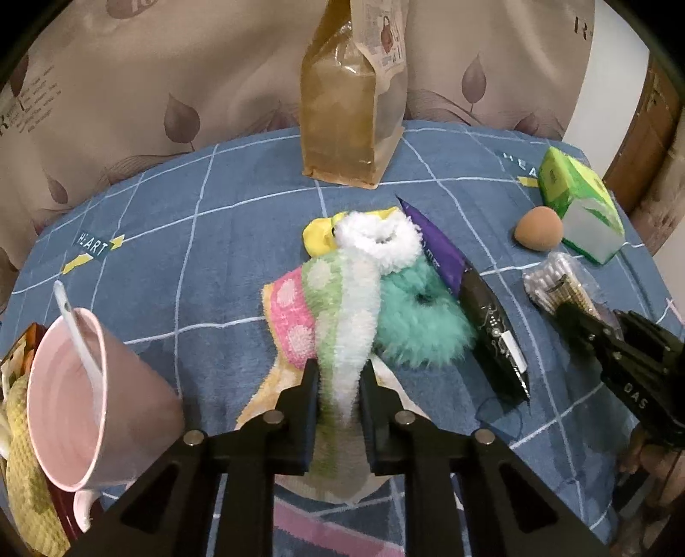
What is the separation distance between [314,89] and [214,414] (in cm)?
24.2

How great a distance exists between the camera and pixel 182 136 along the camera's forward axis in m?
0.275

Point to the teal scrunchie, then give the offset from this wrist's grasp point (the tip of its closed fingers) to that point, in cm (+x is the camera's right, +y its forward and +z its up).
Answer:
(422, 326), offset (4.6, 0.8, 1.7)

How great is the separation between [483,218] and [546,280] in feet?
0.288

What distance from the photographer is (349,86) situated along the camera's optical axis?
15.3cm

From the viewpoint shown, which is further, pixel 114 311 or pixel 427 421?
pixel 114 311

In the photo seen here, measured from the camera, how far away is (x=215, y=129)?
0.935 ft

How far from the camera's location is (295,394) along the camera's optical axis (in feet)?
0.310

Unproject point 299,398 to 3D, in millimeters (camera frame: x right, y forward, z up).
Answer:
(-14, 92, -39)

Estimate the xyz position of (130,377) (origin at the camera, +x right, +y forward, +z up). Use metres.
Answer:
(-0.096, 0.090, -0.039)

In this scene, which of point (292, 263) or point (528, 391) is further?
point (292, 263)

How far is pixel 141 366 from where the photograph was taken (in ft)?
0.372

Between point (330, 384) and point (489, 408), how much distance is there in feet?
0.347

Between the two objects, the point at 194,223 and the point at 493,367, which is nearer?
the point at 493,367

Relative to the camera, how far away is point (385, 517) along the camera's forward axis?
103 millimetres

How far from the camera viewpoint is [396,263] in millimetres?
149

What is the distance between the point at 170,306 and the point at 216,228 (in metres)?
0.080

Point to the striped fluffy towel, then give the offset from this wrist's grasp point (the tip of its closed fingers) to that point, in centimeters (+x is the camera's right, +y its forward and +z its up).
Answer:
(343, 309), offset (0.3, -1.6, 2.8)

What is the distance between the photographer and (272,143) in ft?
0.935
